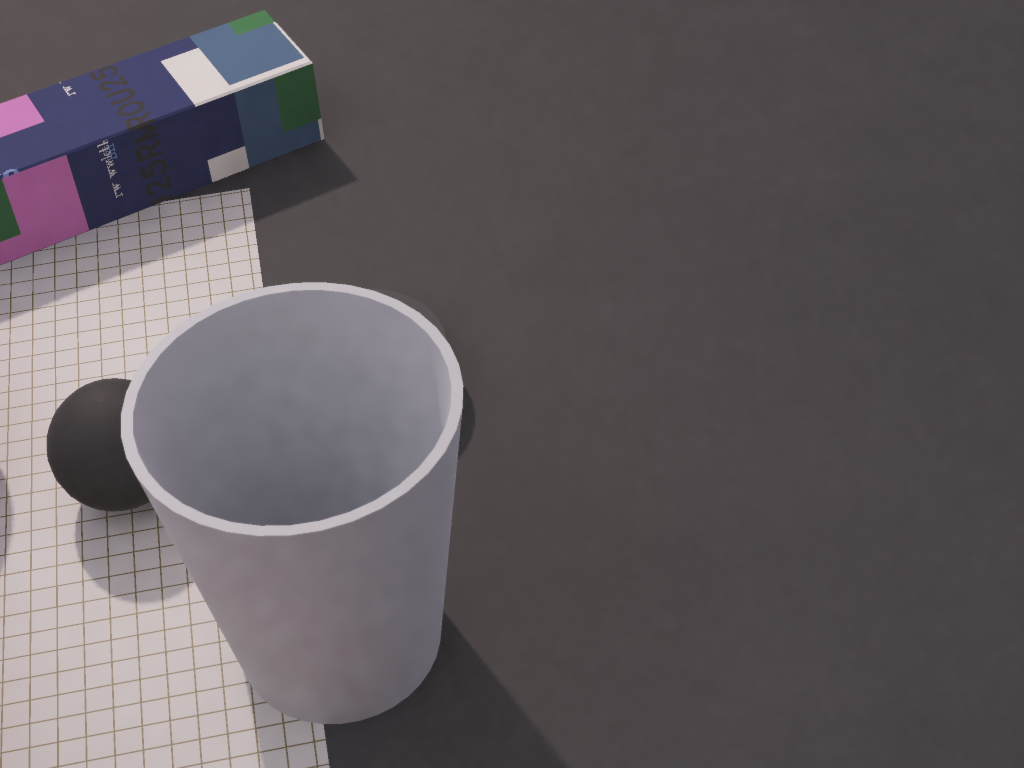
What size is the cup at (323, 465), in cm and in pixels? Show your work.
Real size ≈ 12.3 cm
Opposite edges: (231, 298), (432, 664)
Size in the image = √((432 − 231)² + (664 − 298)²) = 418 px
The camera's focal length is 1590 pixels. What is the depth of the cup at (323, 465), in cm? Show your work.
Distance = focal length × real size / size in the image = 1590 × 12.3 / 418 = 46.8 cm
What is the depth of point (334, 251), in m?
0.60
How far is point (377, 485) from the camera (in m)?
0.47
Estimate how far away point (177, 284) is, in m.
0.59
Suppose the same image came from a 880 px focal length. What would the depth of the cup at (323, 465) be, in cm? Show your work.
Distance = focal length × real size / size in the image = 880 × 12.3 / 418 = 25.9 cm
